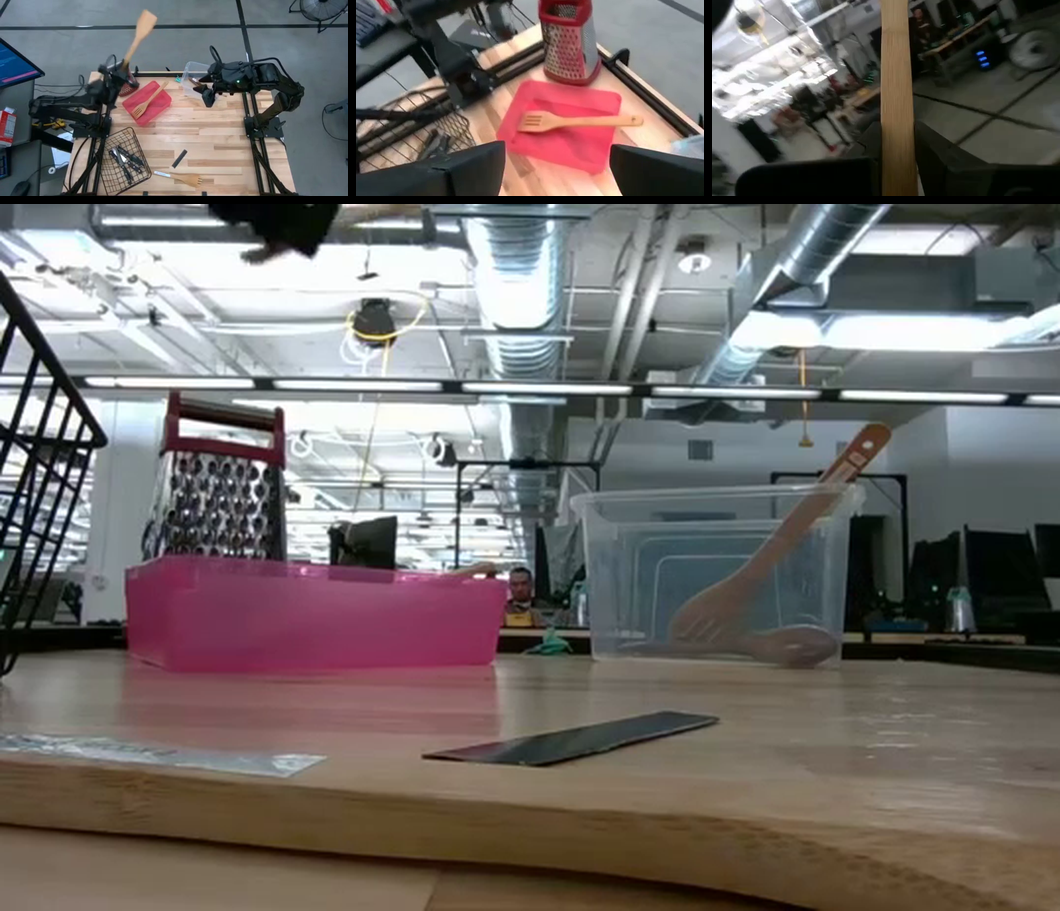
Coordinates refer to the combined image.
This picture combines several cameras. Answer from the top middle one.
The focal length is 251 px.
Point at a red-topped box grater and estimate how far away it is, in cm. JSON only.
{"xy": [566, 36], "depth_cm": 58.4}
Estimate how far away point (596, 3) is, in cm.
239.9
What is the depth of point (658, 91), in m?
1.668
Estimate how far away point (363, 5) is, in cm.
104.0
